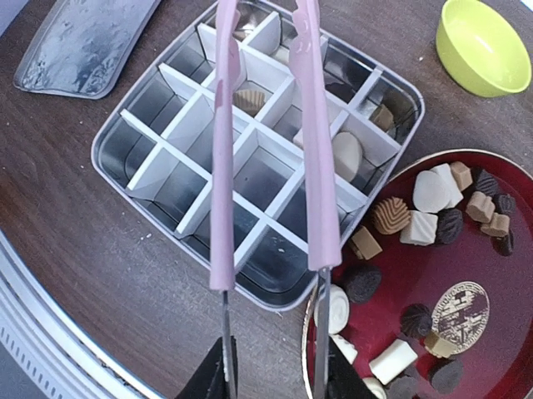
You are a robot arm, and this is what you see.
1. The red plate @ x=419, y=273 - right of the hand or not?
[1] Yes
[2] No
1
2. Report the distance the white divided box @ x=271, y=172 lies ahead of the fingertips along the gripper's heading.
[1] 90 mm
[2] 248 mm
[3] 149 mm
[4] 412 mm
3
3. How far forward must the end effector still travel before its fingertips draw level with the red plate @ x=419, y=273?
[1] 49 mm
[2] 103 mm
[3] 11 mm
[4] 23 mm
2
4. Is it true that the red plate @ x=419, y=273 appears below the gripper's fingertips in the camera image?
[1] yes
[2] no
2
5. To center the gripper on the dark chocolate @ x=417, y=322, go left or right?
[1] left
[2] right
2
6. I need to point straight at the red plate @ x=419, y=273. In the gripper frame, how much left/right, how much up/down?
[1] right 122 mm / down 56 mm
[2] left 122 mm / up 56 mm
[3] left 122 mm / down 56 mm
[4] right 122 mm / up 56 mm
1
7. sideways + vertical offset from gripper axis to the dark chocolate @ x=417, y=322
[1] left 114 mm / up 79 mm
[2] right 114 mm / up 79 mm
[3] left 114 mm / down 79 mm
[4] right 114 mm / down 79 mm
4
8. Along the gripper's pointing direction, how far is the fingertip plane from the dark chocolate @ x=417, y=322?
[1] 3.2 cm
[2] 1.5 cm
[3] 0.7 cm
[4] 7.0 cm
4
